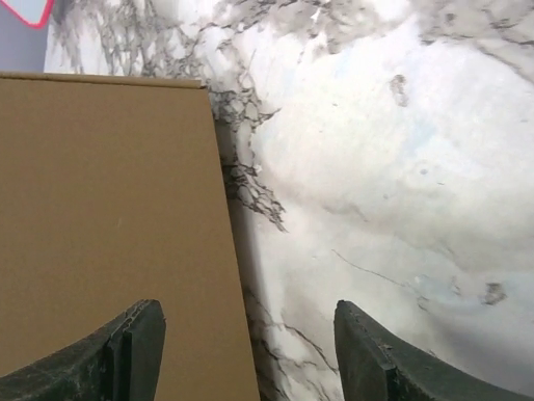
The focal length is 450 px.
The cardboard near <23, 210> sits twenty centimetres from the camera.
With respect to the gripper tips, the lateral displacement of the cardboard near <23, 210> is ten centimetres left.
